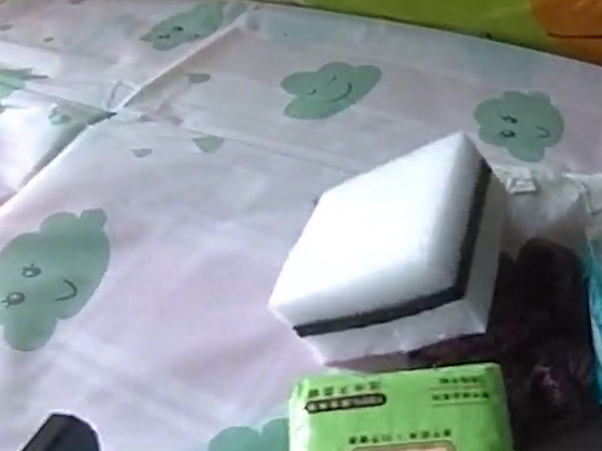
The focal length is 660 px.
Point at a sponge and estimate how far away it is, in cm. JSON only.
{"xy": [391, 266], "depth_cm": 16.3}
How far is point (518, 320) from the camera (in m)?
0.168
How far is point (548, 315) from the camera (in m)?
0.172
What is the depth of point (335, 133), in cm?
29.2
